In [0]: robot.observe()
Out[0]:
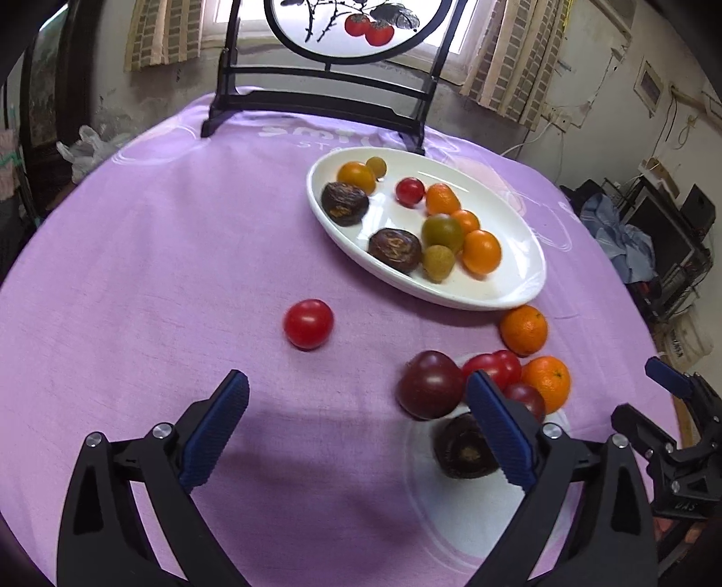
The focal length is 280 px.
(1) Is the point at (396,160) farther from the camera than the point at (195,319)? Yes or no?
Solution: yes
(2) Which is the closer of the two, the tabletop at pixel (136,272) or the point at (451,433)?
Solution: the point at (451,433)
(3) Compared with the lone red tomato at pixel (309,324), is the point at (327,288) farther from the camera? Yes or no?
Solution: yes
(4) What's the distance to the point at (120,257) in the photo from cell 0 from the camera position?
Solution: 0.162 m
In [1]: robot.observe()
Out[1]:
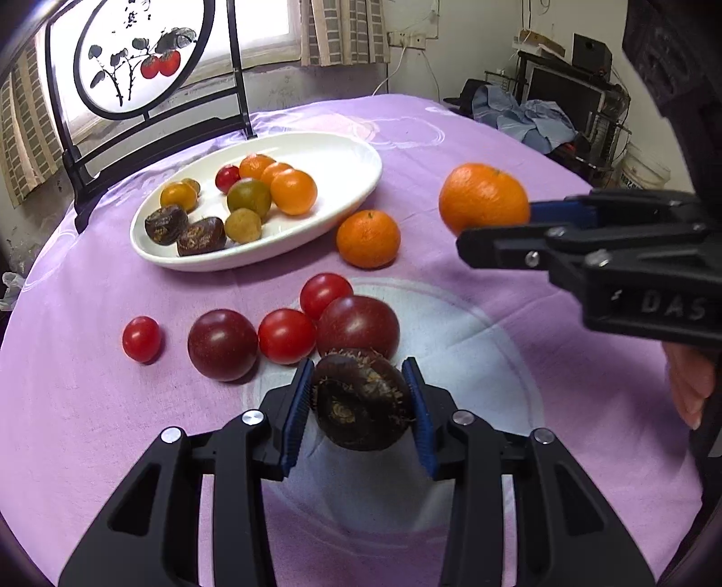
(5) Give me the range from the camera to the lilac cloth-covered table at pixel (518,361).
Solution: 0.142 m
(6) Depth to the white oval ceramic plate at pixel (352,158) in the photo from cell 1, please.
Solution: 0.277 m
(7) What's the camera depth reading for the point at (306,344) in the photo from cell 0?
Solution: 0.157 m
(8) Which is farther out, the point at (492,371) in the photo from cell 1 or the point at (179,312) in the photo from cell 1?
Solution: the point at (179,312) in the photo from cell 1
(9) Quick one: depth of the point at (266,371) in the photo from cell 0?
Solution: 0.150 m
